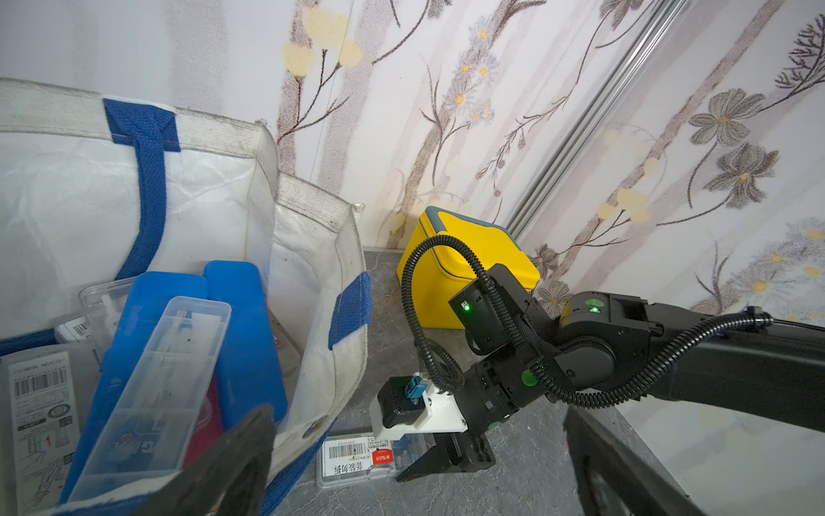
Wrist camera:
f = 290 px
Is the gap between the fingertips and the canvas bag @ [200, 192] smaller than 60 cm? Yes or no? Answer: Yes.
